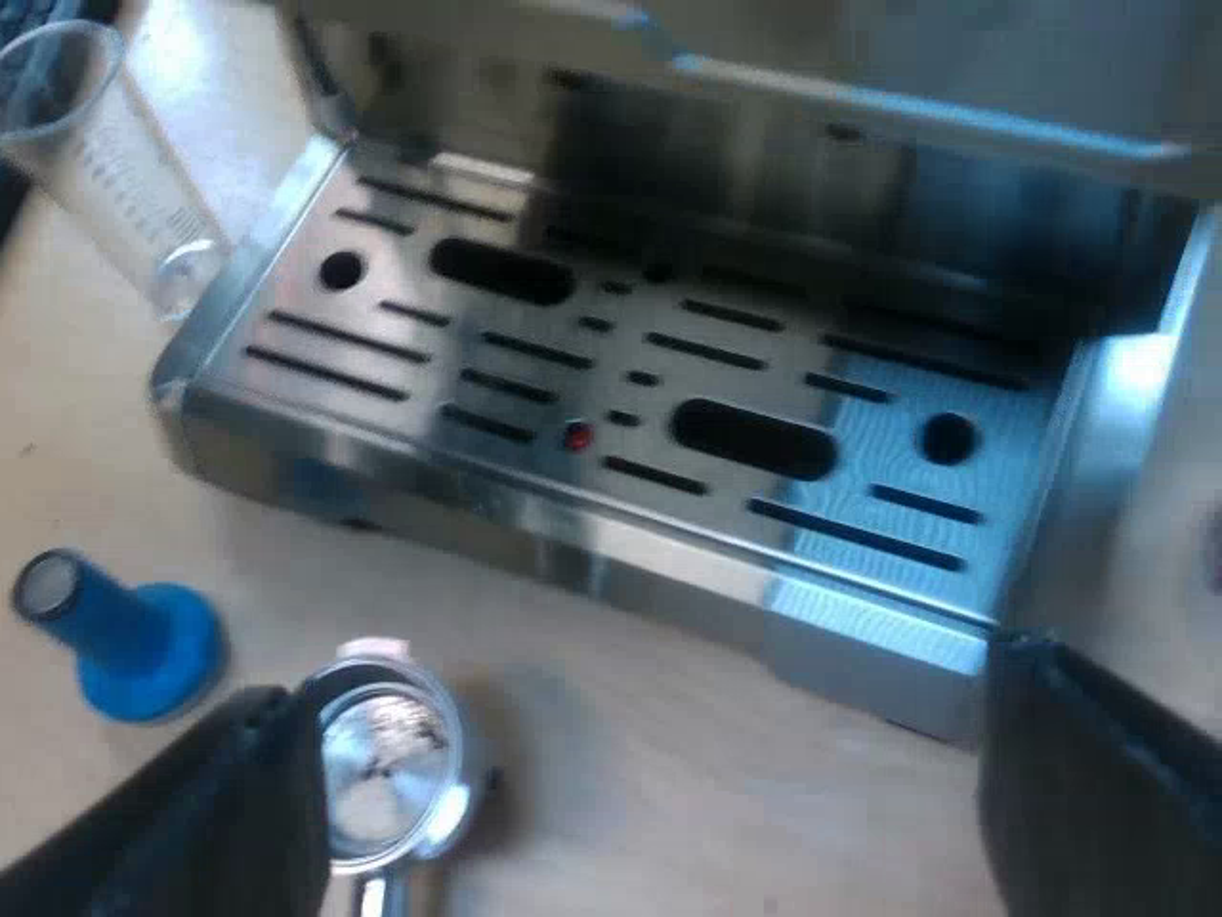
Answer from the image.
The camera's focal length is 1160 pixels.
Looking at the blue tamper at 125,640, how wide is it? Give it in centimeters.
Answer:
4.6 cm.
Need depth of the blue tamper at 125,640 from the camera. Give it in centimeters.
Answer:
38.8 cm.
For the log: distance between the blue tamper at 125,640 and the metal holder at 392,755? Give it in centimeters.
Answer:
10.8 cm.
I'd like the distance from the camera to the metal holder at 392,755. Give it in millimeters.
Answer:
347 mm.
